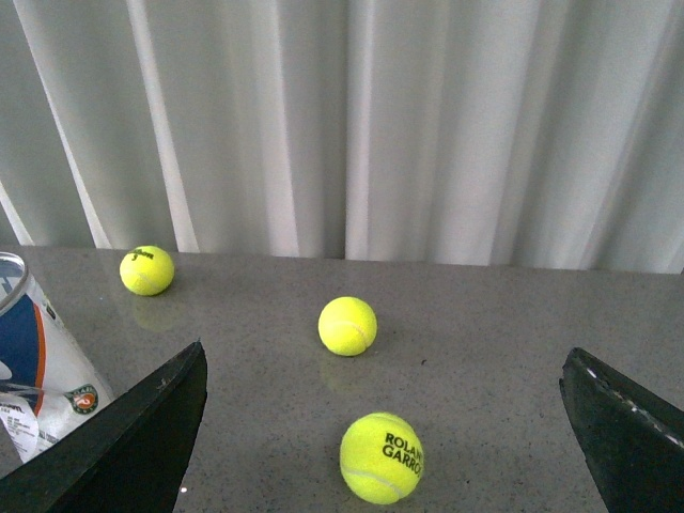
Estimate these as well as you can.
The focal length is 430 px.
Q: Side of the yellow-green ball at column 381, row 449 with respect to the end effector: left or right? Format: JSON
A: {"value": "right"}
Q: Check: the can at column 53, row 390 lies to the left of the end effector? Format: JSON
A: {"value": true}
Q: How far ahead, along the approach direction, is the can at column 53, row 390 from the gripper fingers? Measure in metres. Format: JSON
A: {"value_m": 0.111}
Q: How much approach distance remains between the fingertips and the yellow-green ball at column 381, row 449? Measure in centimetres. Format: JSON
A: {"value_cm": 13.3}
